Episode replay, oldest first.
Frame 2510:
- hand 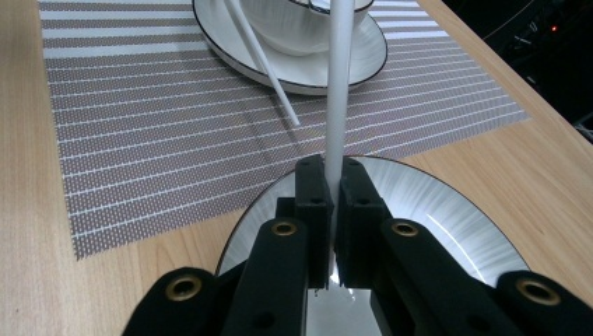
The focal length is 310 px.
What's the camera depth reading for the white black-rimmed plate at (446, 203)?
Approx. 0.192 m.
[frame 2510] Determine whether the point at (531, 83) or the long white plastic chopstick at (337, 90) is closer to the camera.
The long white plastic chopstick at (337, 90).
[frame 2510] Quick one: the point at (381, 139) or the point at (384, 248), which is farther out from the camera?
The point at (381, 139).
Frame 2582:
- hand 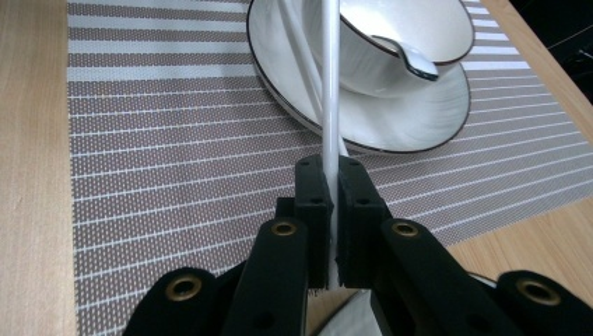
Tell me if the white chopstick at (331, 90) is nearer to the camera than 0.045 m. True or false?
False.
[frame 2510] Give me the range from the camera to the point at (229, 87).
Approx. 0.247 m.
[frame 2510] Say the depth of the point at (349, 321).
Approx. 0.162 m.
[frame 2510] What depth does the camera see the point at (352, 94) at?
Approx. 0.285 m.
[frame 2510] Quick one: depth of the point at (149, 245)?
Approx. 0.165 m.
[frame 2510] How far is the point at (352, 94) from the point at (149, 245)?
Approx. 0.211 m.
